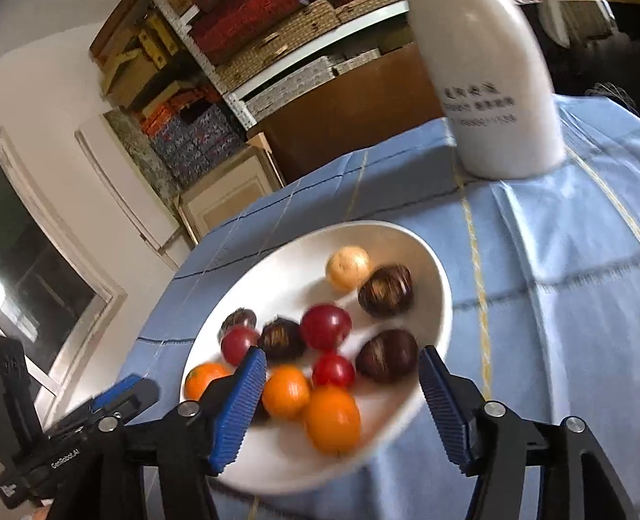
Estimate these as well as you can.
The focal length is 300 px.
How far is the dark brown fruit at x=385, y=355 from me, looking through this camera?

Around 172 mm

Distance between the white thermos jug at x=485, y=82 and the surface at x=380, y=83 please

Around 854 mm

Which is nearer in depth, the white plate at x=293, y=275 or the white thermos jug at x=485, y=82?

The white thermos jug

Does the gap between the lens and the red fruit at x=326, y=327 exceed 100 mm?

Yes

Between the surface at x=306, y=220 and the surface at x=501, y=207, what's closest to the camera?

The surface at x=501, y=207

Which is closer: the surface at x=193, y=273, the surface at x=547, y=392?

The surface at x=547, y=392

